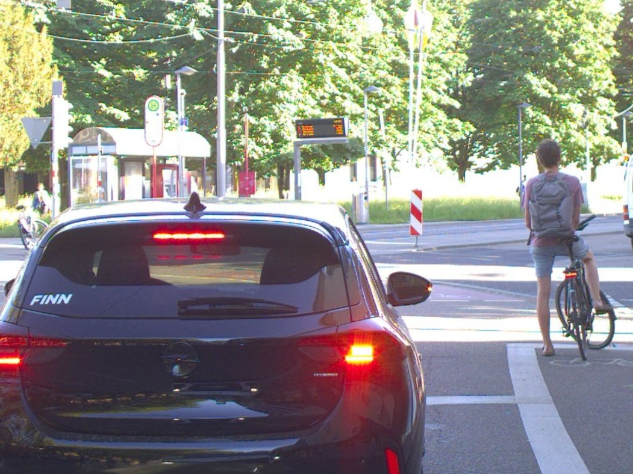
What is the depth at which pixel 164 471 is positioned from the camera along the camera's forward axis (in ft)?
22.7

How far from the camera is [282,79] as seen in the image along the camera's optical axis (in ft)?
249

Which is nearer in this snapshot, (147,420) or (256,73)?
(147,420)

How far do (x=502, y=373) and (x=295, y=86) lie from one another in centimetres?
5950

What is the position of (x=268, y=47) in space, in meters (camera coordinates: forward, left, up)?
(76.96, 1.78, 7.03)

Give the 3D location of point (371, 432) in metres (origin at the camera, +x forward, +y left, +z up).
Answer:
(6.96, -0.19, -0.65)

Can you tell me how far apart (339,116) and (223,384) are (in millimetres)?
70316

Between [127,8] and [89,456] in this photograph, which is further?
[127,8]

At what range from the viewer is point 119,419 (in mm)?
6986

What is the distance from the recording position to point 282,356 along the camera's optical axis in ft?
22.8

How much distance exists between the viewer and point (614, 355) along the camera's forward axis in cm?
1813

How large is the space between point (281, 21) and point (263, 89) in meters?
3.41

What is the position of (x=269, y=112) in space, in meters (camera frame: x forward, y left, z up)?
(76.14, 1.72, 4.59)

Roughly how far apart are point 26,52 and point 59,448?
56845 mm

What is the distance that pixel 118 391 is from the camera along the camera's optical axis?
6.97 m

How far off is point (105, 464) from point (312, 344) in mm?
807

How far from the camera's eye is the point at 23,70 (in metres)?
63.4

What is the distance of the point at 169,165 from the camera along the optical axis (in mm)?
63557

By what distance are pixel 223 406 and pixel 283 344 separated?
291 millimetres

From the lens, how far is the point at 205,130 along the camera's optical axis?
63.1m
